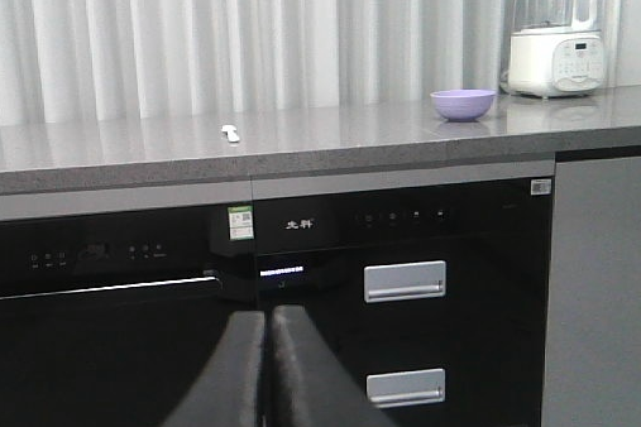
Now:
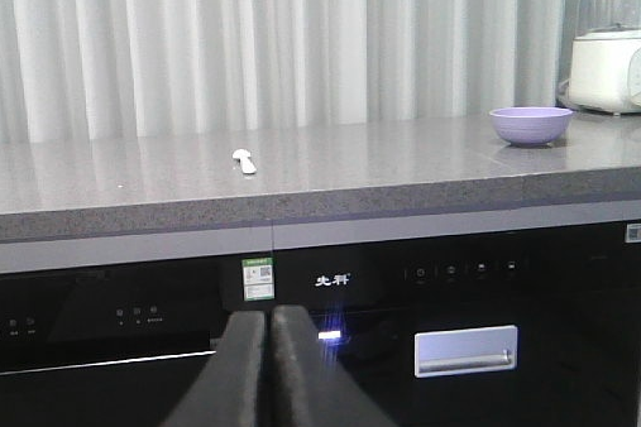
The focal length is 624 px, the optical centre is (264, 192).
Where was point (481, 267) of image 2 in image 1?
[416, 214]
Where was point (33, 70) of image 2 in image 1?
[50, 61]
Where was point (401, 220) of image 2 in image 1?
[352, 176]
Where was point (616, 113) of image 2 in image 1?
[544, 96]
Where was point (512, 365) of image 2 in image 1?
[442, 293]
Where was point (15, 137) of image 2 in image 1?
[34, 119]
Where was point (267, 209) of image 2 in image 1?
[247, 166]
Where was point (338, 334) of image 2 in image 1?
[304, 267]
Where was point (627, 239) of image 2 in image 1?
[532, 192]
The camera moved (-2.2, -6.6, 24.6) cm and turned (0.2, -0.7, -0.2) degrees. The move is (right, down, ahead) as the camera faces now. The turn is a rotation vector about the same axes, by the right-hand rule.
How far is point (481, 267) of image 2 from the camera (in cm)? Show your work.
Match in image 1: (416, 214)
Lens distortion: small
Without the rotation = (416, 214) rotated by (-0.2, 0.7, 0.2) degrees = (424, 217)
Parallax in x = 424 - 481 = -57 px
Pixels from centre = 424 - 264 = 160 px
Depth = (focal length · move right - pixels from centre · move ahead) / parallax = (624 · (-2.2) - 160 · 24.6) / (-57) = (-1372.8 - 3936) / (-57) = -5308.8 / (-57) = 93.1 cm
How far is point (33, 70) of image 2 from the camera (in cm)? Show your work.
Match in image 1: (50, 61)
Lens distortion: small
Without the rotation = (50, 61) rotated by (-0.2, 0.7, 0.2) degrees = (59, 63)
Parallax in x = 59 - 33 = 26 px
Pixels from centre = 59 - 264 = -205 px
Depth = (focal length · move right - pixels from centre · move ahead) / parallax = (624 · (-2.2) - (-205) · 24.6) / 26 = (-1372.8 - (-5043)) / 26 = 3670.2 / 26 = 141.2 cm
